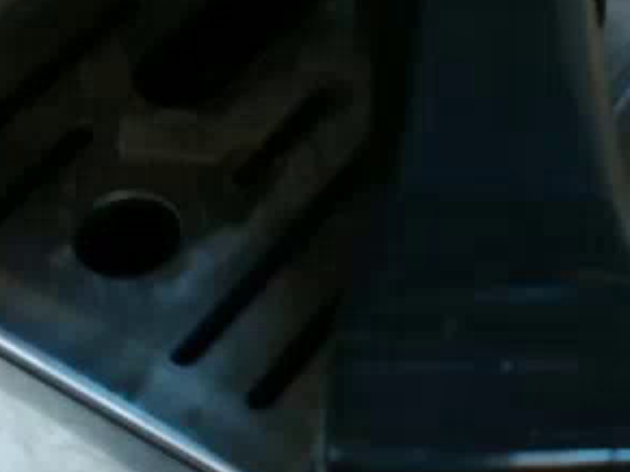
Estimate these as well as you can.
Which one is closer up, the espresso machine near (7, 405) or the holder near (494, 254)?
That's the holder.
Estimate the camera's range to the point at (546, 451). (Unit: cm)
8.5 cm.
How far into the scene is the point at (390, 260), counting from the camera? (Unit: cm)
The depth is 9.8 cm.
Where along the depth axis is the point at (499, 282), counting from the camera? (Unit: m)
The point at (499, 282) sits about 0.096 m away.
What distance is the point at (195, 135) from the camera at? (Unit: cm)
It's 25.4 cm away.
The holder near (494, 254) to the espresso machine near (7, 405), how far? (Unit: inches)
About 5.6 in.
